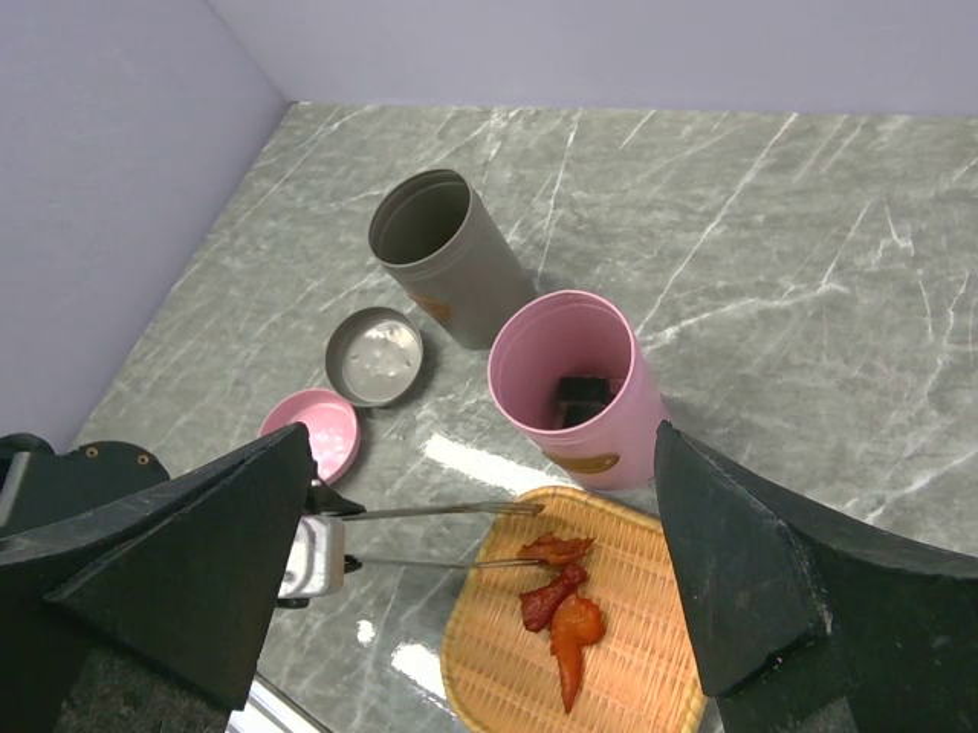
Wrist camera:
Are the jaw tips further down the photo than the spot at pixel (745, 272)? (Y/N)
Y
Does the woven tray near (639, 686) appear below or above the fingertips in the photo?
below
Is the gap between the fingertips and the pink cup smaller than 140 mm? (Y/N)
N
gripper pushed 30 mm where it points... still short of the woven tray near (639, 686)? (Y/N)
N
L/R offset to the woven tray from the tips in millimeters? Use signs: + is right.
105
